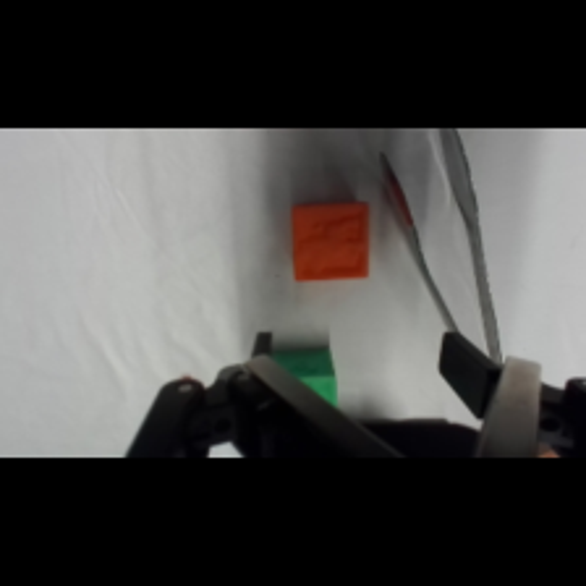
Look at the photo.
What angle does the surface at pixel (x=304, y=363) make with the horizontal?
87 degrees
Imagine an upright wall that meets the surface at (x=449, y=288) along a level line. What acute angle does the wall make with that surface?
90 degrees
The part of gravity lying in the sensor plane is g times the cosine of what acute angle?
76 degrees
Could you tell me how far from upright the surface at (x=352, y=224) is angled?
88 degrees
